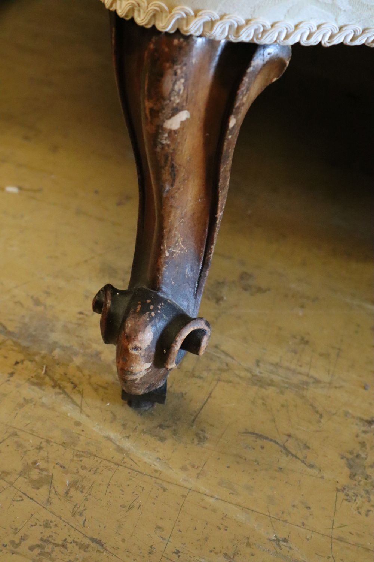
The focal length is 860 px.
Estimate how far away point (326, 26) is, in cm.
46.2
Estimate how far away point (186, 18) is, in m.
0.443
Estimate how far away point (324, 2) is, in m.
0.456
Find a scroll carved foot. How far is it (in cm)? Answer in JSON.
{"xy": [177, 189], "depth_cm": 51.4}
